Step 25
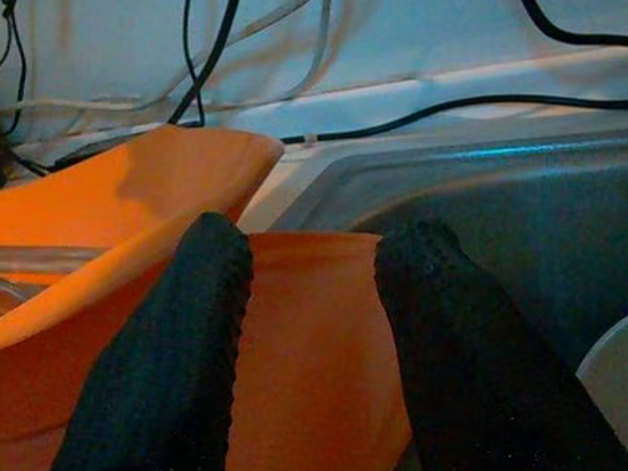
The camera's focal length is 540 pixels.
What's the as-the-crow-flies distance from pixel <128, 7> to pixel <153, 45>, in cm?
4
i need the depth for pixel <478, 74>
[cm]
38
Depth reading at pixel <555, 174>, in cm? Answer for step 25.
31
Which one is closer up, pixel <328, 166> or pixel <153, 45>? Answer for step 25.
pixel <328, 166>
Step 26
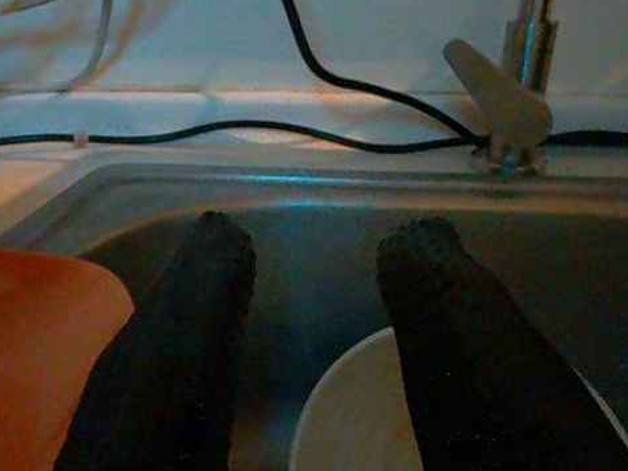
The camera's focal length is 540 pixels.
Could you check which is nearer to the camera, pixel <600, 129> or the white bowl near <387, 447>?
white bowl near <387, 447>
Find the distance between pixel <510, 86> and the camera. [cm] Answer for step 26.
29
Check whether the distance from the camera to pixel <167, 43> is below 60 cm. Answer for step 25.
yes
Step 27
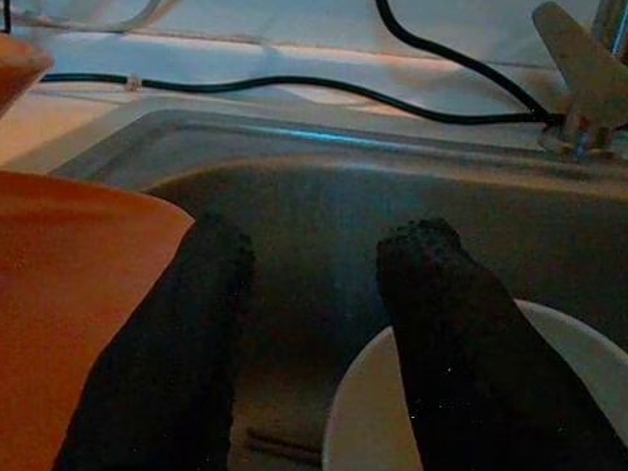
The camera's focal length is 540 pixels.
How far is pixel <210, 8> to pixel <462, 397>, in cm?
36
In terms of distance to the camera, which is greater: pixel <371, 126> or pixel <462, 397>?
pixel <371, 126>
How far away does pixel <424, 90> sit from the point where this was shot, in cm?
36
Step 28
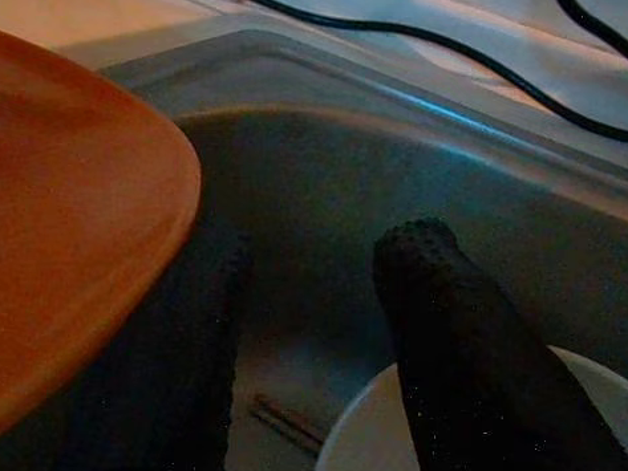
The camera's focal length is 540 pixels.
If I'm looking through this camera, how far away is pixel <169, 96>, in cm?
21
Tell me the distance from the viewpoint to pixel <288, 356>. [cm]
31
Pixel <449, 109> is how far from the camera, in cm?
26
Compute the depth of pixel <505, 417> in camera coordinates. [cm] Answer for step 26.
6
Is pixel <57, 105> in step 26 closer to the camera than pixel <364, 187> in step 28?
no
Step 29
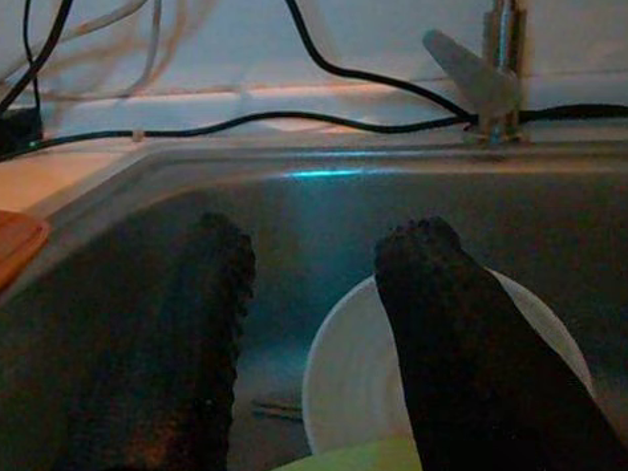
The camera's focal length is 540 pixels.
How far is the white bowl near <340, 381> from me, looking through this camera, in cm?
35
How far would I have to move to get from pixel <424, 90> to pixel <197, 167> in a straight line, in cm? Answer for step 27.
17
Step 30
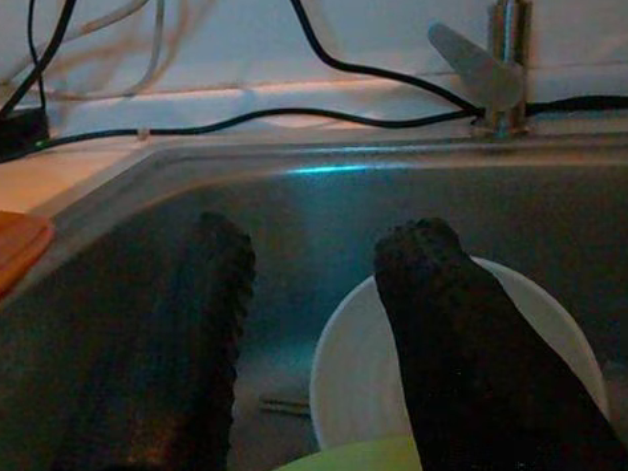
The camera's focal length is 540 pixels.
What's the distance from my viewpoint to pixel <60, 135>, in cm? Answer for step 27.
29
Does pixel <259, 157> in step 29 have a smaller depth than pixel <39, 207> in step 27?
no
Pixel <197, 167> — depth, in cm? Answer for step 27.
27
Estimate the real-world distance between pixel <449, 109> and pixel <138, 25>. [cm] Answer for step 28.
17
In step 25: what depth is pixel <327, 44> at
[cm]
42
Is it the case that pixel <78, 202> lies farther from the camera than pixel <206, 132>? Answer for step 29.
no
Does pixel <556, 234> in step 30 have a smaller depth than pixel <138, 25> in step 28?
no
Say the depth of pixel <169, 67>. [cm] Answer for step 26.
38
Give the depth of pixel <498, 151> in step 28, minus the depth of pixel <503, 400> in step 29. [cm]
19
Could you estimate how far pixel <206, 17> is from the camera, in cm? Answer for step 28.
30
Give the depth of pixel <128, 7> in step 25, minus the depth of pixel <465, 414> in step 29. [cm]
38
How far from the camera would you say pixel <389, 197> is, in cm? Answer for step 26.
32
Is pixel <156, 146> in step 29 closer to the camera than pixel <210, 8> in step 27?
no
